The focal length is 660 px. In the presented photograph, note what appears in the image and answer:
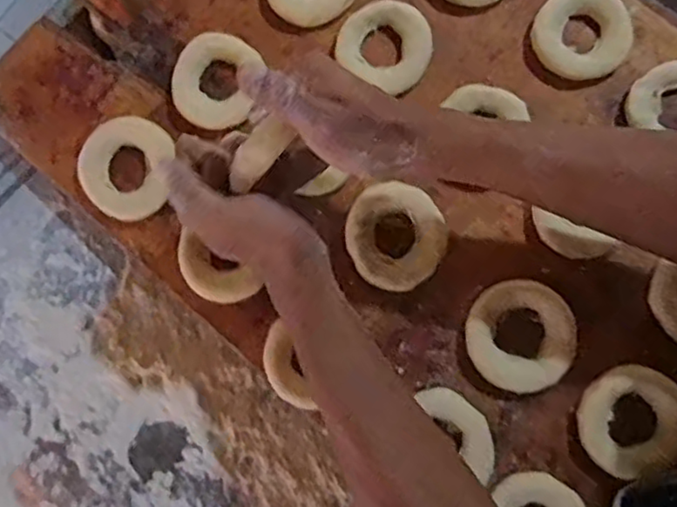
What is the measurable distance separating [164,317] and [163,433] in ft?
0.29

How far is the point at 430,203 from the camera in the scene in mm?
499

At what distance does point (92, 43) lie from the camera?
1.741 ft

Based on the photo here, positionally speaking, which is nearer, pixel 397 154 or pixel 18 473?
pixel 397 154

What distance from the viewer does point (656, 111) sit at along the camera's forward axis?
50.0 cm

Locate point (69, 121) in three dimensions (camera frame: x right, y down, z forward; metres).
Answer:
(-0.220, -0.108, 0.527)

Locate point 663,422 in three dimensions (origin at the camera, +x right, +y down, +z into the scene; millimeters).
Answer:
(232, 118, 489)

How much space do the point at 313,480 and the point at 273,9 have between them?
14.69 inches

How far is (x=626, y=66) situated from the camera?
1.667ft

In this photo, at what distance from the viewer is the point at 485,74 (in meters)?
0.51

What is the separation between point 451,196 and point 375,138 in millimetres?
154

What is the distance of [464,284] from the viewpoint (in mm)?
511

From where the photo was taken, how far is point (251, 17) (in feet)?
1.74

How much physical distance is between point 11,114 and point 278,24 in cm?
23.2

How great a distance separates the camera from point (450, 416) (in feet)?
1.62

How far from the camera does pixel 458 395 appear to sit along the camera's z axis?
1.627ft

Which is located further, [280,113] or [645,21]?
[645,21]

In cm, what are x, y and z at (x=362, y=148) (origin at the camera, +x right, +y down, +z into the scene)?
(1.3, -6.1, 37.2)

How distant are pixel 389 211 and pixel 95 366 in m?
0.26

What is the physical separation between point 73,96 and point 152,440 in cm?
28.1

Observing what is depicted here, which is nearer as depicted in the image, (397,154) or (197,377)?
(397,154)
